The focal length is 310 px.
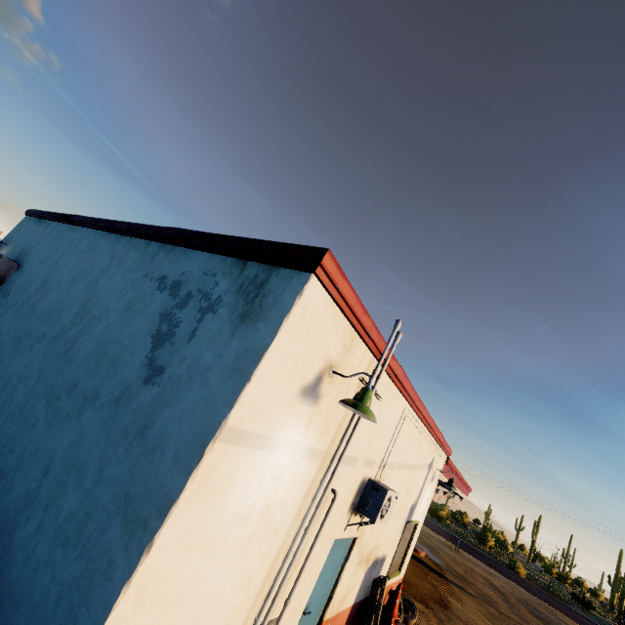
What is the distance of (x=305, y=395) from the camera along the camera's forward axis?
342 cm

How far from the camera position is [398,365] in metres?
5.17

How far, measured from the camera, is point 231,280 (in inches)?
141

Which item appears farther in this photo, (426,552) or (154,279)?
(426,552)

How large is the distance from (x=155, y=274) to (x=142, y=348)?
1.27 metres

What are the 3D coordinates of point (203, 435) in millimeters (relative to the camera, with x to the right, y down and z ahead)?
(-919, 1035, 2639)

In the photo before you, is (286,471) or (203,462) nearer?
(203,462)

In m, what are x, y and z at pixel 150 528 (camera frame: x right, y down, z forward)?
(-1.24, 1.66, 2.40)

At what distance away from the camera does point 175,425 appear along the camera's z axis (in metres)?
2.84

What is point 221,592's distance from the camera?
10.1 feet

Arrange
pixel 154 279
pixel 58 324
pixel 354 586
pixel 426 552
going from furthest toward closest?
1. pixel 426 552
2. pixel 354 586
3. pixel 58 324
4. pixel 154 279

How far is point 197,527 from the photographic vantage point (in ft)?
8.69

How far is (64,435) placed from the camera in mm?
3504

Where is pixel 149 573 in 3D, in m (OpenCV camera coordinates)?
(-1.24, 1.99, 2.38)

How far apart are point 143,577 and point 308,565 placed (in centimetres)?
295

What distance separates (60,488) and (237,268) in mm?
2842

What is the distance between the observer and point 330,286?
3221 millimetres

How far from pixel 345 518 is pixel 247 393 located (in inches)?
148

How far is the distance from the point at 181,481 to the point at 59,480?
1.68 m

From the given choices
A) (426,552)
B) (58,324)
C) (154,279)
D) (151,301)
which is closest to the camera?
(151,301)

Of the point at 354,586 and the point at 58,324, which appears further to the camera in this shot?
the point at 354,586

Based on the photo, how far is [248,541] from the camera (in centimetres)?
325

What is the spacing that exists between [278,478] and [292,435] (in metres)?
0.49
